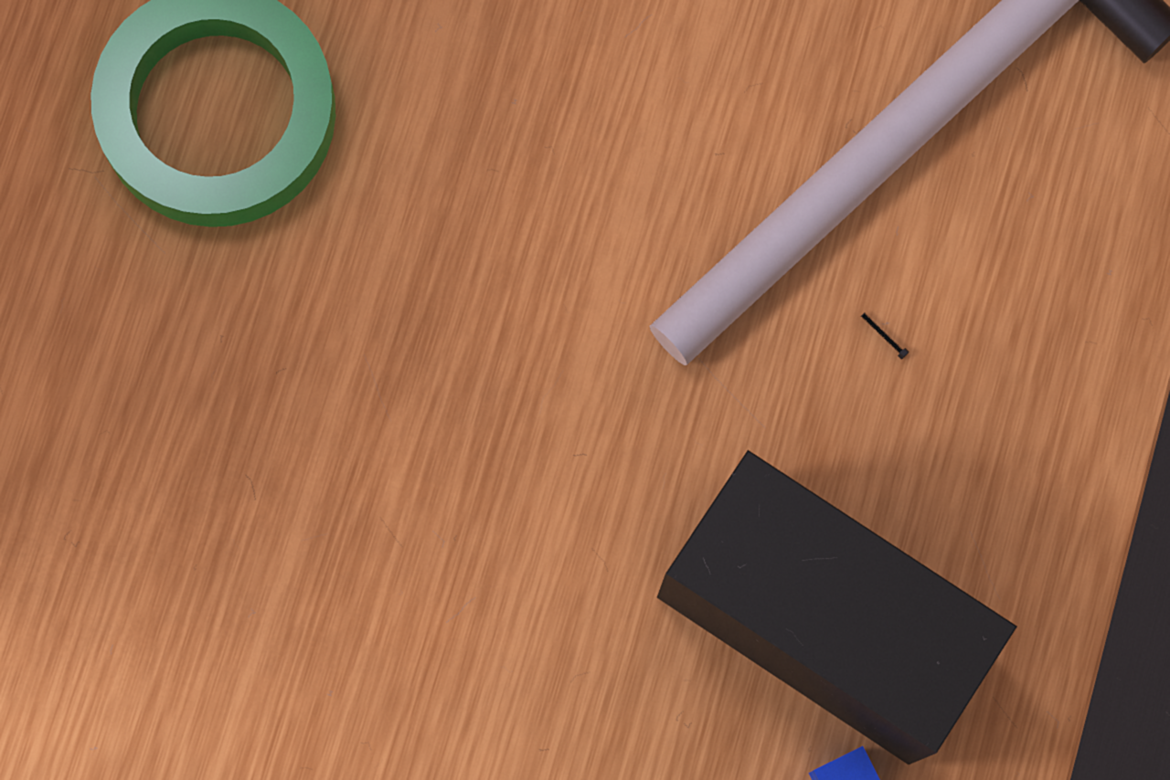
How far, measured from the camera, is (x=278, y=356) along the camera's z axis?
4.071ft

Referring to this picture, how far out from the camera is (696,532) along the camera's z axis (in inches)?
44.81

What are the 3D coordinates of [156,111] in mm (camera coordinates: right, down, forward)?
(-201, -131, 1263)

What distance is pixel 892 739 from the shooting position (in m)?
1.166

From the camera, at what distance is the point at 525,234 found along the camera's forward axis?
1254 millimetres

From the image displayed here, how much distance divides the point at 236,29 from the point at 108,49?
60 mm

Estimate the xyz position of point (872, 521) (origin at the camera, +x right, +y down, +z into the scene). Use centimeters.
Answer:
(13.2, 6.1, 123.1)

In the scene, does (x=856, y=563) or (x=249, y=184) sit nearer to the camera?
(x=856, y=563)

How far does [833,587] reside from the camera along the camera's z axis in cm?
113.4

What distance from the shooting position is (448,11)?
4.182ft

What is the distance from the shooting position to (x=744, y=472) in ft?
3.751

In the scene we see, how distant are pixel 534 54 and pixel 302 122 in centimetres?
11.7

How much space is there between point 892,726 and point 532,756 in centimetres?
17.3

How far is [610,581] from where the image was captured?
122.3 centimetres

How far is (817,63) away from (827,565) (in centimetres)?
26.7

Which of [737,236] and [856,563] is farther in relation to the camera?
[737,236]

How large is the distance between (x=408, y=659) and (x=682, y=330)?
0.638ft

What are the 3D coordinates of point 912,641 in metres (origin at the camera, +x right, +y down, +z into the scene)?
(0.138, 0.106, 1.131)

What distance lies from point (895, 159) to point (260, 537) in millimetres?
340

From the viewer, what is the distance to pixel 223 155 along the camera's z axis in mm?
1259
